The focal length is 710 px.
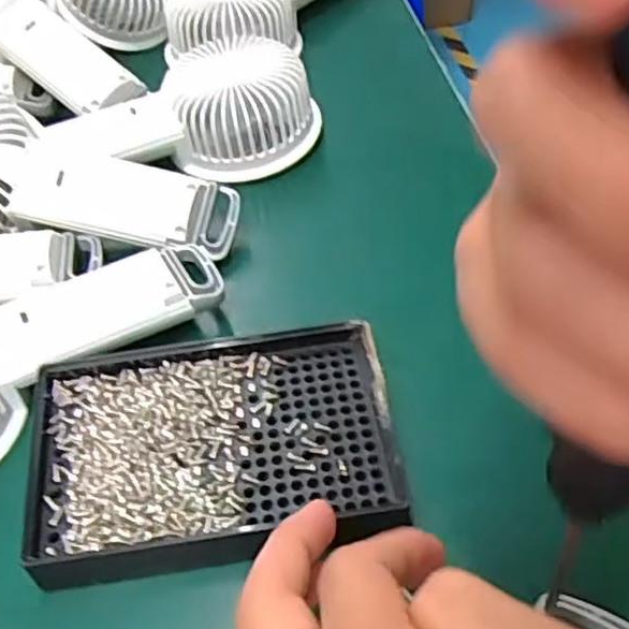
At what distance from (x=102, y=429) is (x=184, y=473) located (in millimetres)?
38

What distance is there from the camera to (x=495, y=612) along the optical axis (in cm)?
14.3

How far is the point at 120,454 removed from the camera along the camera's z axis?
26.1 cm

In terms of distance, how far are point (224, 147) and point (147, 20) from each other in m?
0.147

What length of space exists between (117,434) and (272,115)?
0.207 metres

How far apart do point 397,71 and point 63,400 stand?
30.0 cm

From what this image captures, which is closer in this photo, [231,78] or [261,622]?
[261,622]

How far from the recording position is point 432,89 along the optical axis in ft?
1.463

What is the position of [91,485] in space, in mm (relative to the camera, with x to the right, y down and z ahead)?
(-83, 64, 257)

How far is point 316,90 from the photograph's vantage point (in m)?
0.443

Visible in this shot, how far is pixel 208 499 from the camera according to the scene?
255 millimetres

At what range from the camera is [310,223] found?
1.257ft

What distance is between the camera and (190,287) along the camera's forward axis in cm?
32.0

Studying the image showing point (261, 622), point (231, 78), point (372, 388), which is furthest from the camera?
point (231, 78)

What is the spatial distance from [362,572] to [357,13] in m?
0.442

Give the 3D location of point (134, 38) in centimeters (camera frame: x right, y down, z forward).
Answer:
(-11.9, -18.2, 48.4)

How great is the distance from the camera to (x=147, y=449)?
26.4 centimetres

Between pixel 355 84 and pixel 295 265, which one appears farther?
pixel 355 84

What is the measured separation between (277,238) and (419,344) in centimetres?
9.9

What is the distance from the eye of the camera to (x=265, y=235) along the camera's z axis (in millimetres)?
378

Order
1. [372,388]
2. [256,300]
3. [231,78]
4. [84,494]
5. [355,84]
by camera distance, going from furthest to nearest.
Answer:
[355,84] → [231,78] → [256,300] → [372,388] → [84,494]

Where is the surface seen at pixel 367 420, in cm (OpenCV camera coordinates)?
(2.1, 4.2, 28.0)

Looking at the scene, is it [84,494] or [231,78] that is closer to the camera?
[84,494]
